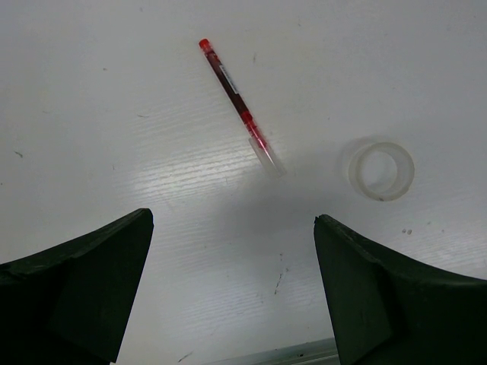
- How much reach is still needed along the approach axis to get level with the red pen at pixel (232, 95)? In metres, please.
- 0.152 m
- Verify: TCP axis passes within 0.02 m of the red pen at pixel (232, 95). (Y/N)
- N
